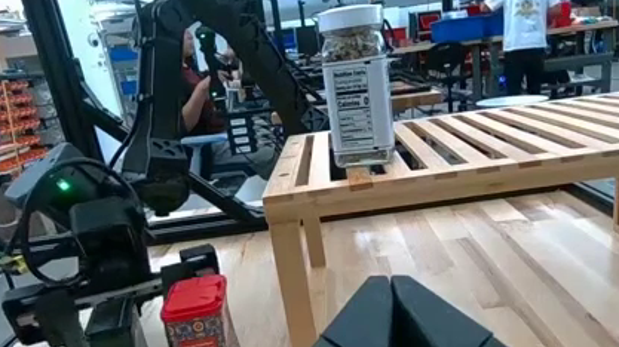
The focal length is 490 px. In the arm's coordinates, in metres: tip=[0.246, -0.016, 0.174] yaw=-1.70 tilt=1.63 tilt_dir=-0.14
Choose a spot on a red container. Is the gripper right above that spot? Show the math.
Red container: pixel (195, 312)
Where the gripper would land: below the picture
Offset right in the picture ≈ -0.137 m
Offset up in the picture ≈ 0.230 m
Picture right, in the arm's axes = (cos(yaw), sin(yaw)) = (cos(-1.70), sin(-1.70)) = (-0.129, -0.992)
Picture up, in the arm's axes = (-sin(yaw), cos(yaw)) = (0.992, -0.129)
Move = offset right × picture right + offset up × picture up = -0.137 × (-0.129, -0.992) + 0.230 × (0.992, -0.129) = (0.246, 0.106) m
New position = tip + move = (0.246, -0.016) + (0.246, 0.106) = (0.492, 0.090) m
Length of the move = √(0.246² + 0.106²) = 0.268 m
Lined up (within 0.02 m)? 0.268 ≥ 0.02, so no
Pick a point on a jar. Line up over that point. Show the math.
Jar: pixel (351, 24)
Where the gripper would land: below the picture
Offset right in the picture ≈ 0.003 m
Offset up in the picture ≈ 0.266 m
Picture right, in the arm's axes = (cos(yaw), sin(yaw)) = (cos(-1.70), sin(-1.70)) = (-0.129, -0.992)
Picture up, in the arm's axes = (-sin(yaw), cos(yaw)) = (0.992, -0.129)
Move = offset right × picture right + offset up × picture up = 0.003 × (-0.129, -0.992) + 0.266 × (0.992, -0.129) = (0.263, -0.037) m
New position = tip + move = (0.246, -0.016) + (0.263, -0.037) = (0.509, -0.053) m
Length of the move = √(0.263² + (-0.037)²) = 0.266 m
Lined up before moving (within 0.02 m)? 0.266 ≥ 0.02, so no
